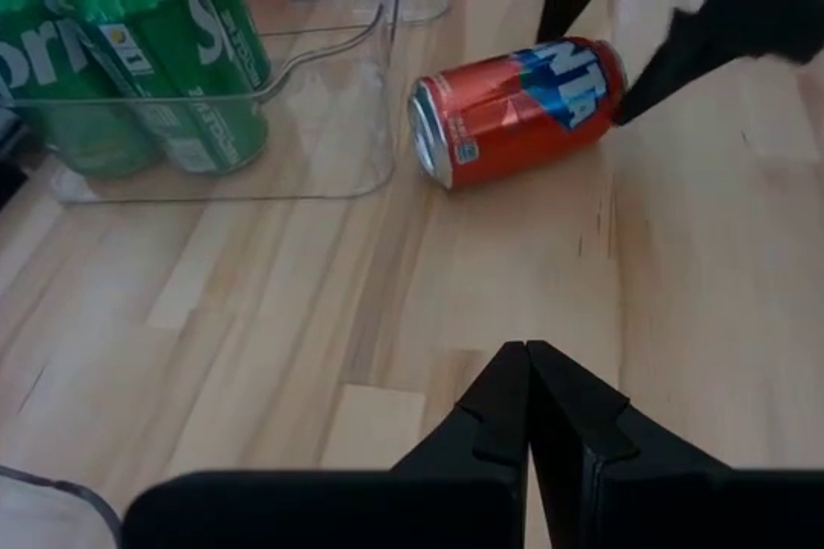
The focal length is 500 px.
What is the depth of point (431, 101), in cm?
27.4
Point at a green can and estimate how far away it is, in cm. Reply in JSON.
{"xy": [38, 66], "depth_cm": 24.7}
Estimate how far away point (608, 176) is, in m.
0.32
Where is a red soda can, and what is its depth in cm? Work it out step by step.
Pixel: (513, 109)
Edge pixels: (415, 140), (625, 81)
Span in pixels = sqrt((625 - 415)^2 + (140 - 81)^2) = 218 px
Real span: about 12.7 cm
Distance from the camera = focal length * real span / span in pixels = 500 * 12.7 / 218 = 29.1 cm
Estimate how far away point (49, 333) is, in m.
0.27
